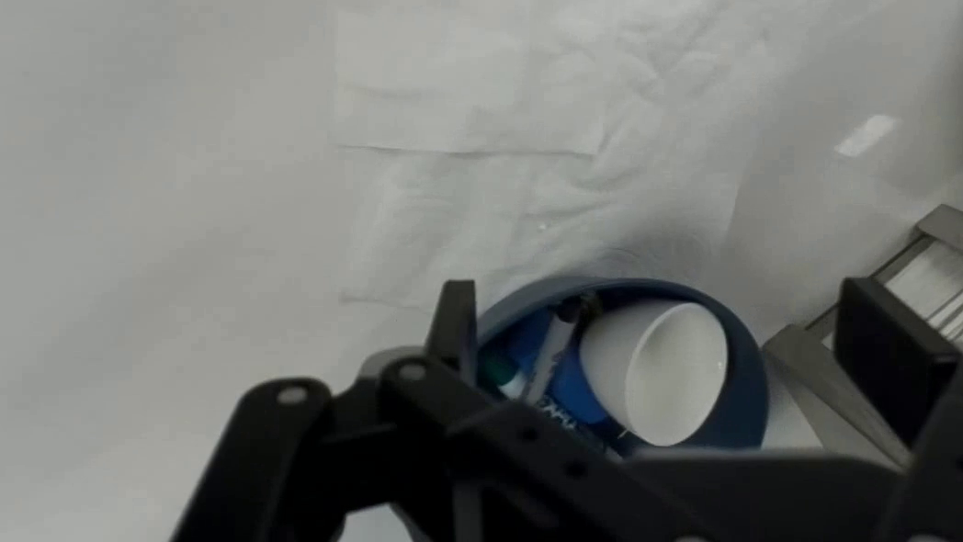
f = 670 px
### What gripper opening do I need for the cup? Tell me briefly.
64 millimeters, roughly.

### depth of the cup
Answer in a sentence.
It's roughly 286 millimeters from the lens.

